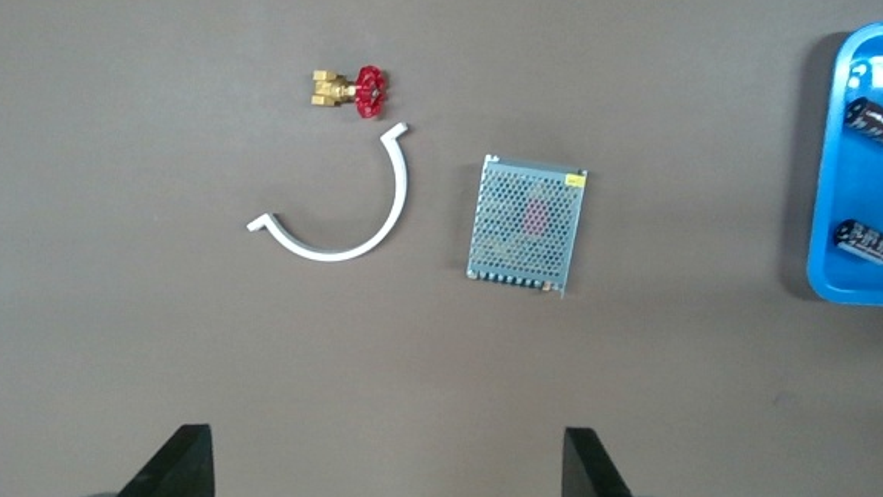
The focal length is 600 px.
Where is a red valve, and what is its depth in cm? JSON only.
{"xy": [370, 86], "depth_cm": 58.0}
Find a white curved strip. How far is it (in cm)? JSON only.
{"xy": [269, 221], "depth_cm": 63.0}
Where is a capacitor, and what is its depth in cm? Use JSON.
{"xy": [868, 117], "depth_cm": 55.4}
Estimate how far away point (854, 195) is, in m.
0.586
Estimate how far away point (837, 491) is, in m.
0.639
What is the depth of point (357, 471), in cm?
68.9
